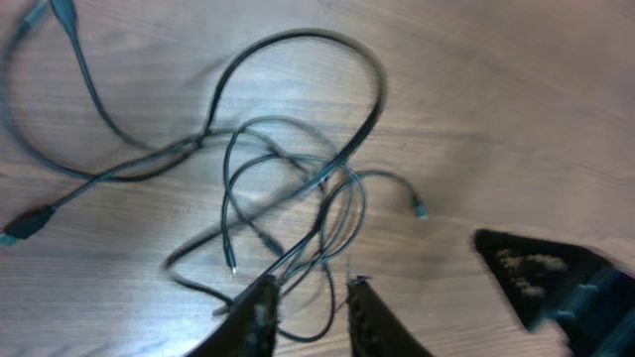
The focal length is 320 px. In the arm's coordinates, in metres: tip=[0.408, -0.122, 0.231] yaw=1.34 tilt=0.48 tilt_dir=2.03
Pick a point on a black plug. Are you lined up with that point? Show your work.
Black plug: pixel (30, 222)
Spot straight below the gripper: (224, 176)
Gap right in the picture ≈ -0.157 m
Gap up in the picture ≈ -0.033 m
Picture right, in the arm's axes = (cos(yaw), sin(yaw)) = (cos(1.34), sin(1.34)) = (0.229, 0.973)
Picture up, in the arm's axes = (-sin(yaw), cos(yaw)) = (-0.973, 0.229)
Move = gap right · picture right + gap up · picture up = -0.157 · (0.229, 0.973) + (-0.033) · (-0.973, 0.229) = (-0.004, -0.160) m
Target = tip + move = (0.408, -0.122) + (-0.004, -0.160) = (0.404, -0.282) m
Distance to move = √((-0.004)² + (-0.160)²) = 0.160 m
Lined up (within 0.02 m)? 0.160 ≥ 0.02, so no
